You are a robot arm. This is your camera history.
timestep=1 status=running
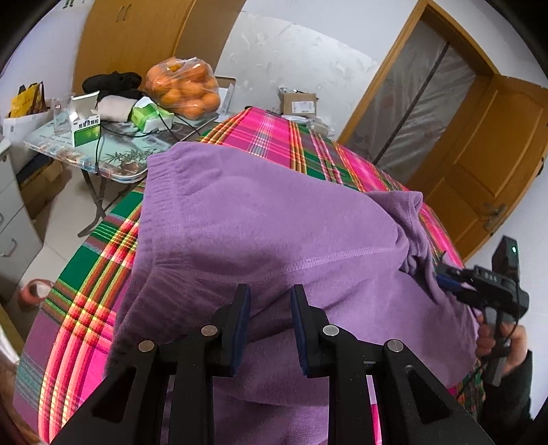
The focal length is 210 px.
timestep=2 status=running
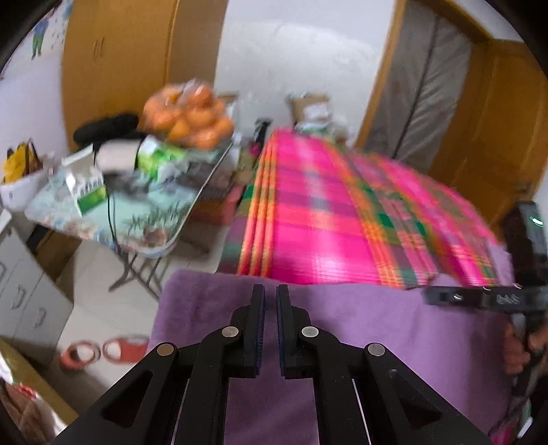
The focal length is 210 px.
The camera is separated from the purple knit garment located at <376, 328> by 15 centimeters.
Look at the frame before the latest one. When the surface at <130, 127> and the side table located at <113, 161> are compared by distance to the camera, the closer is the side table located at <113, 161>.
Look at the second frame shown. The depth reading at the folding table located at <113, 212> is 36 centimeters.
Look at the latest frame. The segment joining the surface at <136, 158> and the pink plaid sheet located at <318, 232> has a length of 54 centimeters.
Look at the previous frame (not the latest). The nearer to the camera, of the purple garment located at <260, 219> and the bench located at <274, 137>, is the purple garment.
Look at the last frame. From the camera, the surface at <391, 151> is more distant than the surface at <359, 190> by 111 centimeters.
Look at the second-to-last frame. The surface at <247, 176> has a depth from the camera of 21 centimeters.
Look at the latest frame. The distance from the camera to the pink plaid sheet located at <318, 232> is 24 centimeters.
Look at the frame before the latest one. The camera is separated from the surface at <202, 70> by 52 centimeters.
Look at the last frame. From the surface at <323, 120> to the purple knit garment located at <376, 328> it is 112 centimeters.
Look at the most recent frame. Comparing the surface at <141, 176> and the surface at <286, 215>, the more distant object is the surface at <141, 176>.
